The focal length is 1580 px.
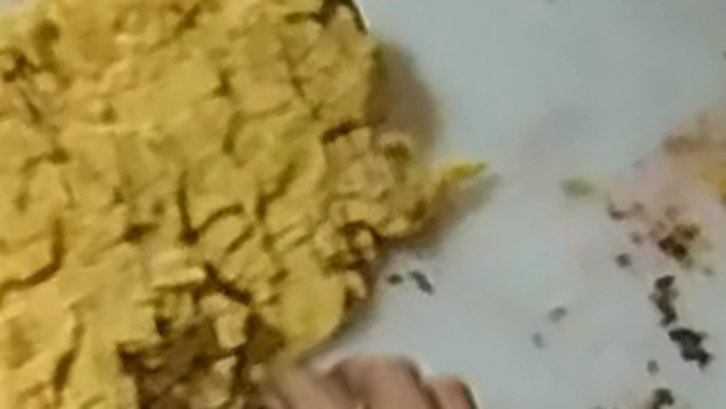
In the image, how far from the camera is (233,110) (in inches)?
22.36

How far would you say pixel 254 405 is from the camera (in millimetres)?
558

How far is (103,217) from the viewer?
53.5 centimetres

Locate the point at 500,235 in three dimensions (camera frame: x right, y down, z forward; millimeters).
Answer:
(54, 12, 620)

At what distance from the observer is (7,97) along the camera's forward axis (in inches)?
21.63

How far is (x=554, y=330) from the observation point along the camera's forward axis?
23.50 inches

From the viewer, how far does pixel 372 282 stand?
0.592 metres

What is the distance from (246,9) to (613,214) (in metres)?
0.169

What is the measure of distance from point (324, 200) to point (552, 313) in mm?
100

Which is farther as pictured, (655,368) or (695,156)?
(695,156)

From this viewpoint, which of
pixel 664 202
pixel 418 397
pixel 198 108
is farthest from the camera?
pixel 664 202

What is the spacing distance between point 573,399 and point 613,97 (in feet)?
0.523

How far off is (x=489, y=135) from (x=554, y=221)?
0.052 m

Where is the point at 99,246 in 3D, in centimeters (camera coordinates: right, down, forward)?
(-8.9, 1.4, 53.4)

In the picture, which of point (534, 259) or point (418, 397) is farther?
point (534, 259)

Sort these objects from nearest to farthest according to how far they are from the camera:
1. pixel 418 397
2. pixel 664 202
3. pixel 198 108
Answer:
pixel 418 397
pixel 198 108
pixel 664 202

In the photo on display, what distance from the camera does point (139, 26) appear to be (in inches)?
23.30

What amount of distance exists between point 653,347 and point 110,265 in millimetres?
212

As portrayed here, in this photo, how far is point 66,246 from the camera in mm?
535

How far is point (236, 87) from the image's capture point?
572 mm

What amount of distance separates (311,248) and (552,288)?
0.099m

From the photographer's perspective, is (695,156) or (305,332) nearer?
(305,332)

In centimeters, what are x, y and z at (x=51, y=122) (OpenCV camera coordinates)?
(-11.0, -2.9, 55.7)
